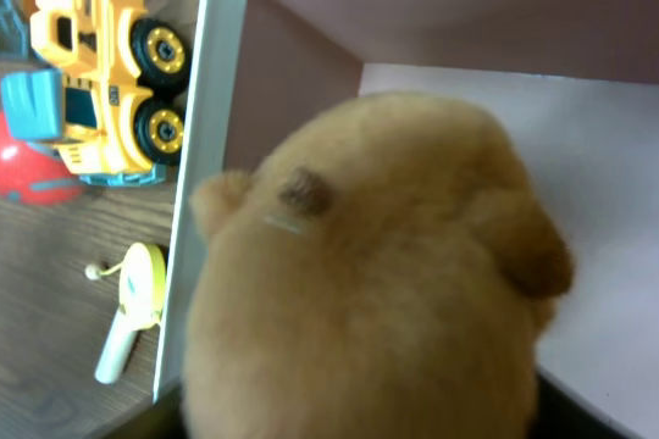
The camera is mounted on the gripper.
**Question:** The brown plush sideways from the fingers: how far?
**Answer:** From here, 0.4cm to the right.

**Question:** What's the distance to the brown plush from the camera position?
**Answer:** Its depth is about 6.6cm.

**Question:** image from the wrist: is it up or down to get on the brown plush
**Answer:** Up, in the image.

